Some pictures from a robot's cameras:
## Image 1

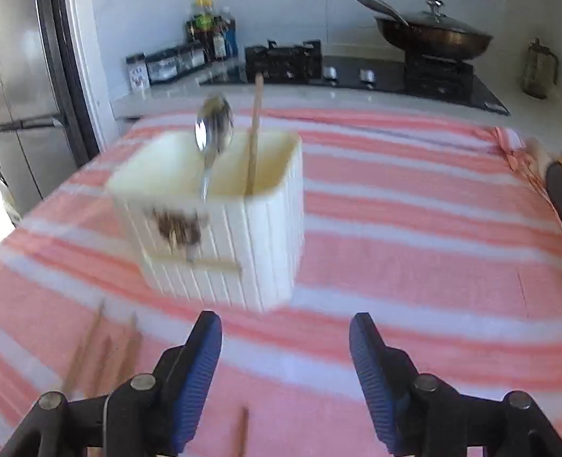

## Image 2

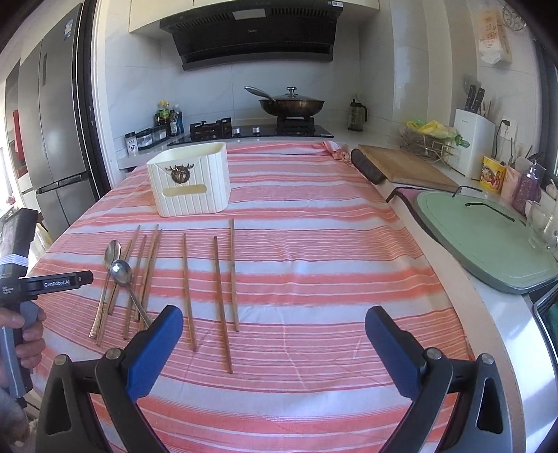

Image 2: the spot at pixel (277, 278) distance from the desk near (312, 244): 0.093 meters
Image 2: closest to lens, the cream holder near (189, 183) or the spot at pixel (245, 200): The cream holder near (189, 183)
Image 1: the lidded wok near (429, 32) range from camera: 0.585 meters
